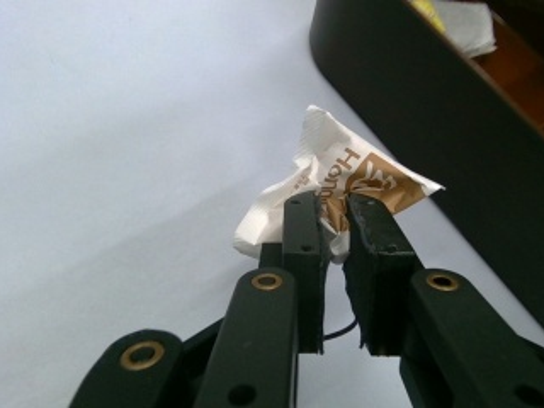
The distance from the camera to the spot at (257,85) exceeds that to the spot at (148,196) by 2.7 cm.
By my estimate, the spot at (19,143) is 15.9 cm from the camera.
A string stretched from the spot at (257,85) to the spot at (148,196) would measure 7.5 cm.
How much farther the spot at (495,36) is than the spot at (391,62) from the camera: 6.5 cm.
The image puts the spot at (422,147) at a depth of 15.1 cm.
